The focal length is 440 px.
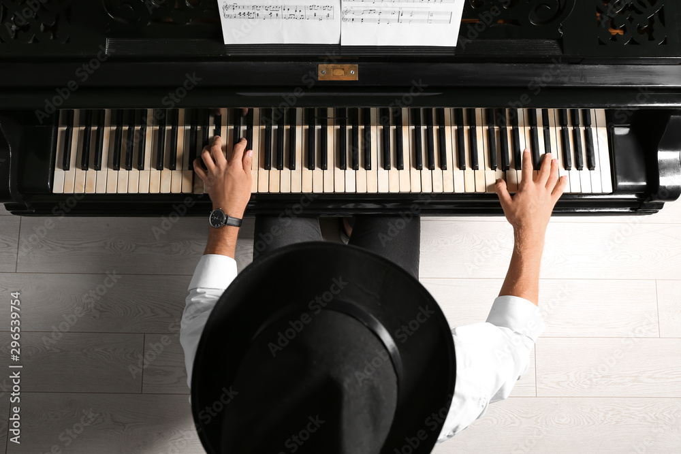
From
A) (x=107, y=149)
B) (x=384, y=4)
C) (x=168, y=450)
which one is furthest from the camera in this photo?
(x=168, y=450)

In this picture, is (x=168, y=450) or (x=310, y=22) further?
(x=168, y=450)

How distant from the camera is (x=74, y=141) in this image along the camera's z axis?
1268mm

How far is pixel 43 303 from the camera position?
1770 millimetres

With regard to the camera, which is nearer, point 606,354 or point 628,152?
point 628,152

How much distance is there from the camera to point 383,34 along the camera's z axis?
1.10m

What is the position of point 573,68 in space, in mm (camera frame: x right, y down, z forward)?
(597, -406, 1135)

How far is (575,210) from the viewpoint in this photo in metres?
1.37

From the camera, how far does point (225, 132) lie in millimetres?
1274

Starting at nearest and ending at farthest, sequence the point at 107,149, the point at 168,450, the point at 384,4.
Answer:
1. the point at 384,4
2. the point at 107,149
3. the point at 168,450

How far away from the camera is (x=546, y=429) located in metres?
1.74

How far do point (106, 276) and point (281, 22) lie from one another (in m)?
1.28

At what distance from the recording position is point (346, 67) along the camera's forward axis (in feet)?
3.71

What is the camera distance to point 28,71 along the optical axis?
1.12 m

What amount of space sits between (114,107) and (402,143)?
0.77 meters

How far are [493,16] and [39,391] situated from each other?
6.73ft

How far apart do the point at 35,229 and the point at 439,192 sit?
5.31ft

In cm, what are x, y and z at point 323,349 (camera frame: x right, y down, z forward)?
(-3, 18, 66)

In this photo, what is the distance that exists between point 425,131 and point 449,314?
0.83 meters

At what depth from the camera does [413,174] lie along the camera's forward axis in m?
1.28

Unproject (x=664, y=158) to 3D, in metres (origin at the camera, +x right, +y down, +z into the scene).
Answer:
(0.91, -0.19, 1.25)

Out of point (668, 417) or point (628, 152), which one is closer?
point (628, 152)

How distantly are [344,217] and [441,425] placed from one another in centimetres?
105
